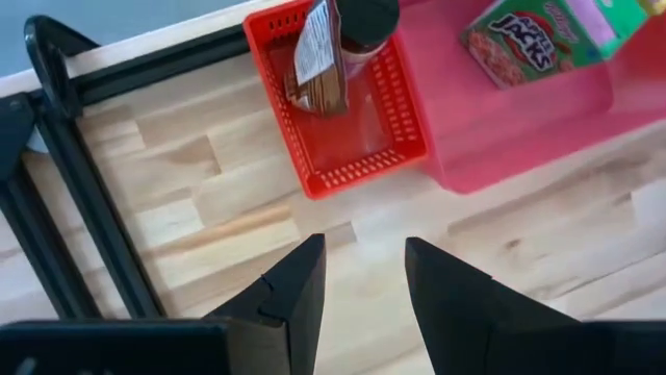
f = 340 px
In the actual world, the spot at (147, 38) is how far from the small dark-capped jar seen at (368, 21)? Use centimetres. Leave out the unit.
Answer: 21.0
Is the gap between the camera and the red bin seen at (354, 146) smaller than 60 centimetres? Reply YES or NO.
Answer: YES
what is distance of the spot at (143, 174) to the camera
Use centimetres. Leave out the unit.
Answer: 31.2
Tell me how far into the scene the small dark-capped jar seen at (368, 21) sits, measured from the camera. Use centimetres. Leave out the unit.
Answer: 21.2
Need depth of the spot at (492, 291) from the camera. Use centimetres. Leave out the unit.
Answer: 6.9
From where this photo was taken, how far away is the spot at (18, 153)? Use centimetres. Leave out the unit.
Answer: 27.6
